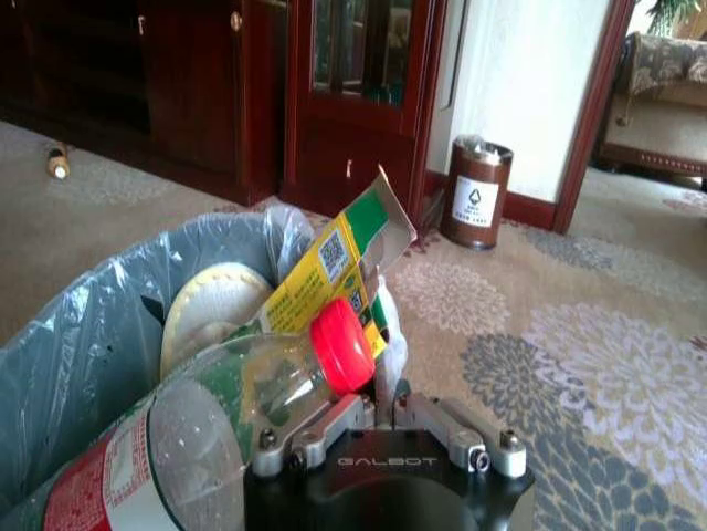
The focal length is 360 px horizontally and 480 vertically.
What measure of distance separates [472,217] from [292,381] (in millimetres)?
1235

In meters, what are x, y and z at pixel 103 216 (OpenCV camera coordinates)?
(-0.849, -0.139, 1.186)

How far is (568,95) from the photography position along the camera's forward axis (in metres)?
1.454

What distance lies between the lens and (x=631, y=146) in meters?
2.720

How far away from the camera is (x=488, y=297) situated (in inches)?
42.61

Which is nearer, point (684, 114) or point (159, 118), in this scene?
point (159, 118)

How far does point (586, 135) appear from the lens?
1.461 meters

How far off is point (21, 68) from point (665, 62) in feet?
12.735

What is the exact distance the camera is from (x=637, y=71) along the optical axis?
8.451 ft

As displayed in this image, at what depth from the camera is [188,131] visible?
1.439 metres

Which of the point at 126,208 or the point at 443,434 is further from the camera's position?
the point at 126,208

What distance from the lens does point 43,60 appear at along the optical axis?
5.449ft

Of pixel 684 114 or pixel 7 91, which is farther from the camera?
pixel 684 114

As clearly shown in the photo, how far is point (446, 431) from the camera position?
133 millimetres

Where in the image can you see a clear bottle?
(211, 426)

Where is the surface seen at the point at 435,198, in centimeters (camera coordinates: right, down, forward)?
(32.2, -22.8, 149.0)

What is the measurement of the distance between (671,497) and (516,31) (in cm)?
133.1

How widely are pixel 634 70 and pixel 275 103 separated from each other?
266.0cm
